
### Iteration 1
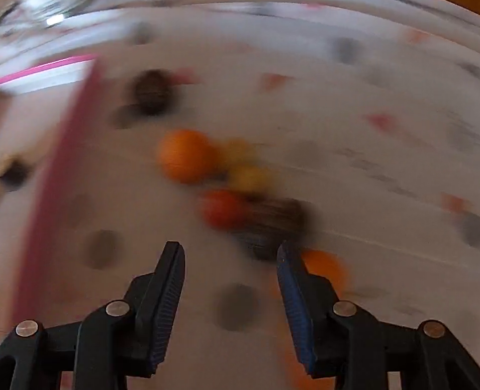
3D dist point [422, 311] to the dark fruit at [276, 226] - 118 millimeters
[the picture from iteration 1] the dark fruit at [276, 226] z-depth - 168 millimeters
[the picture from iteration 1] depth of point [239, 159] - 205 millimeters

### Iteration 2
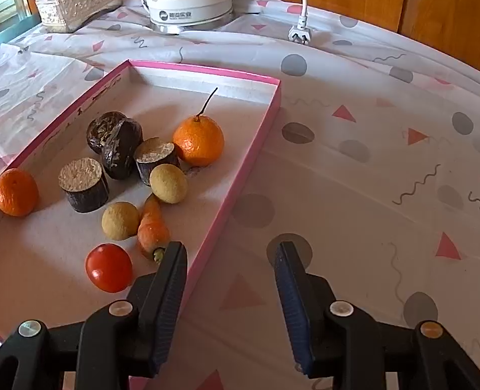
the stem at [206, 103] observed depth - 293 millimeters
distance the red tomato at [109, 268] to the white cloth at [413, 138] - 294 millimeters
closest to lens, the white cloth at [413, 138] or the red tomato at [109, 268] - the red tomato
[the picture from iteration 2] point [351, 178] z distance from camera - 241 millimeters
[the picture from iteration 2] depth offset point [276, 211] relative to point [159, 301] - 138 millimeters
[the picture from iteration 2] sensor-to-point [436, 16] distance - 333 millimeters
